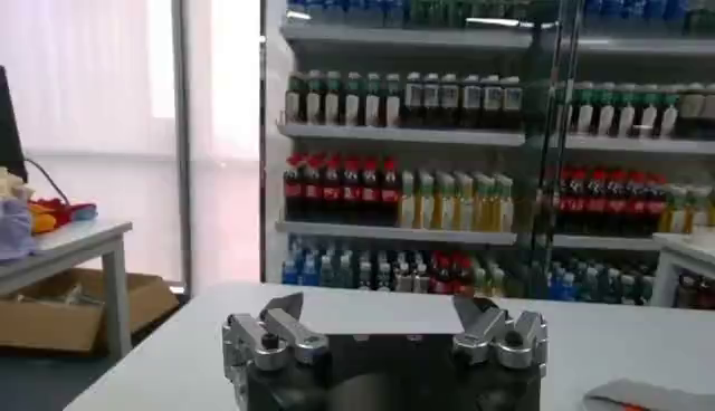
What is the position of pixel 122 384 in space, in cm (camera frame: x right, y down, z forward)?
(-23.9, 17.6, 36.9)

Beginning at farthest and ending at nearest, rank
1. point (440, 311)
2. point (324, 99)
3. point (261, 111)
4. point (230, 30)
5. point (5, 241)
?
point (230, 30)
point (324, 99)
point (261, 111)
point (5, 241)
point (440, 311)

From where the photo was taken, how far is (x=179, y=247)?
6.917ft

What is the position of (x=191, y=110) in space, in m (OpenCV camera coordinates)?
(-0.889, -0.533, 1.953)

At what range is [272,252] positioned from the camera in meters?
1.377

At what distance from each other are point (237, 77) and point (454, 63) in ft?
3.601

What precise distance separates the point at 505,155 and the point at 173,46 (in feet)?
5.618

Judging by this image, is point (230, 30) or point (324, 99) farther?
point (230, 30)

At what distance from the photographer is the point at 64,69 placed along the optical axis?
1.959 m

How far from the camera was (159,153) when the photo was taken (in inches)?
79.26

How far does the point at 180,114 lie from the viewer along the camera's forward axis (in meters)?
1.926

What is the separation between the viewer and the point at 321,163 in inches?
55.42

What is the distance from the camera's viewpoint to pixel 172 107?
6.428 ft

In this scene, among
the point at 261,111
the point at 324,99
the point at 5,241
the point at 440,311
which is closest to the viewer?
the point at 440,311

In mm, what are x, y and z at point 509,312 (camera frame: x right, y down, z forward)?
(236, 159, 573)

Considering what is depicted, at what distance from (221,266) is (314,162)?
1066 millimetres

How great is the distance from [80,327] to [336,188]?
54.32 inches

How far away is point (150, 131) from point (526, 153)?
73.92 inches

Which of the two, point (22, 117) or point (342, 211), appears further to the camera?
point (22, 117)

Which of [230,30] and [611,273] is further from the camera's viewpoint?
[230,30]

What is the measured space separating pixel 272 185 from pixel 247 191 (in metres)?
0.756

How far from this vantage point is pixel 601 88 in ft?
4.294

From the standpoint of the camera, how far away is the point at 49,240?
0.849m
